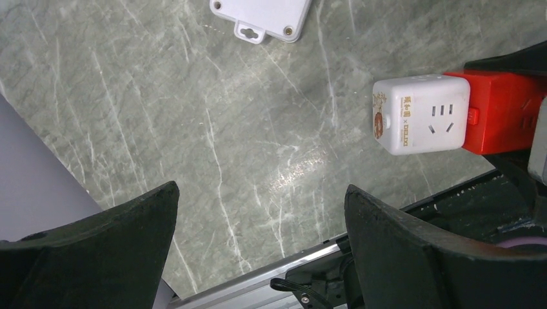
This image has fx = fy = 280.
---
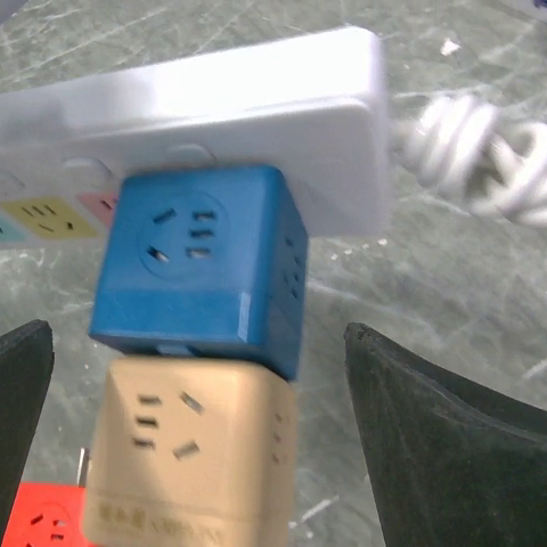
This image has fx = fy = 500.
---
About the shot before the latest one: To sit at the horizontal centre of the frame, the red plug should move left.
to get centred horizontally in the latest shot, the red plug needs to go right.
